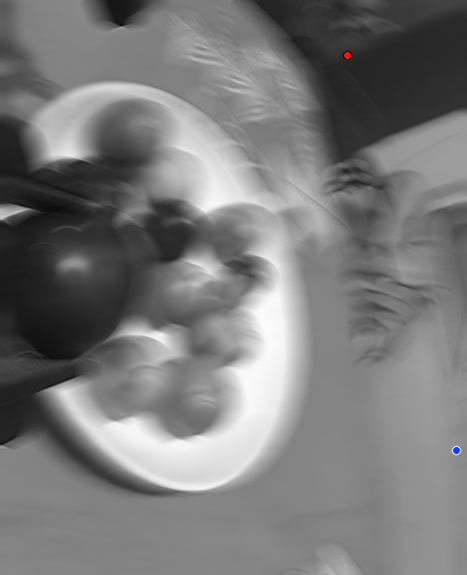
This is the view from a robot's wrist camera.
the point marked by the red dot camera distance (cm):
116.5
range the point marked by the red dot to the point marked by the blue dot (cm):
107.5
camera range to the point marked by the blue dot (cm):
117.7
